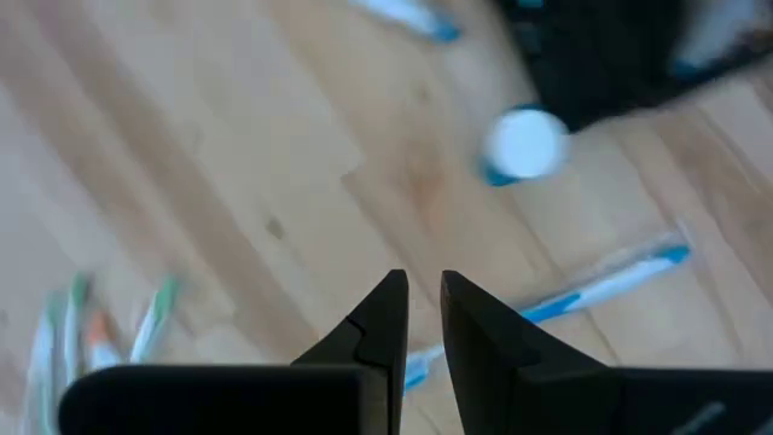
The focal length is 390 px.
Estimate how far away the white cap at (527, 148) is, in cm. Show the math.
Physical size ≈ 2.2 cm
Endpoints: (527, 109), (527, 178)
Size in pixels = 178 - 109 = 69 px
Depth = focal length × physical size / size in pixels = 390 × 2.2 / 69 = 12.4 cm
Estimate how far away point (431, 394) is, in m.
0.245
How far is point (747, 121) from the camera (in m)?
0.193
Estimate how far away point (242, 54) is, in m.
0.229
